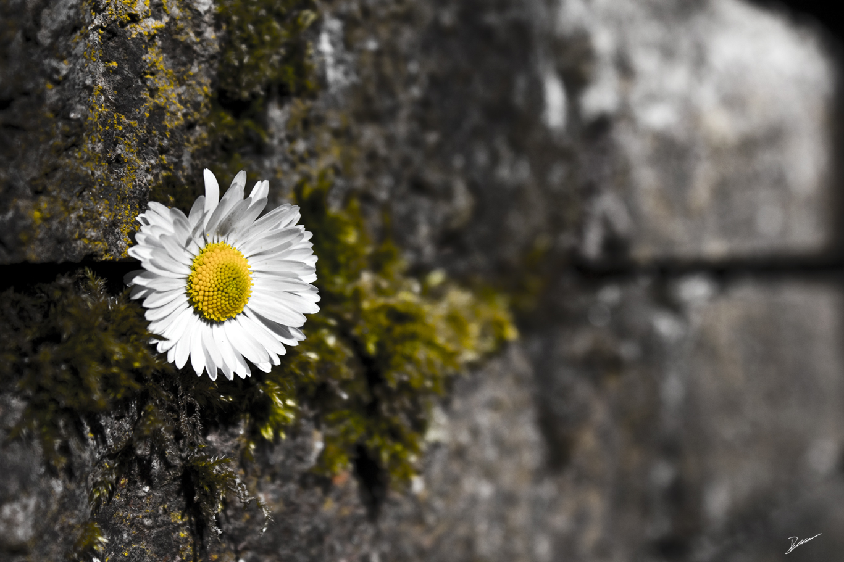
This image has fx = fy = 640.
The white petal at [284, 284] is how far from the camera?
~3 inches.
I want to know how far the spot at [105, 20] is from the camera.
~3 inches.
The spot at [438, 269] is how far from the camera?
~4 inches.
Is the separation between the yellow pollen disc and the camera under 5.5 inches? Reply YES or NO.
YES.
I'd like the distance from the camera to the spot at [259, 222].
~3 inches.
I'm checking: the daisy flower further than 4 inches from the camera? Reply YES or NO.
NO.
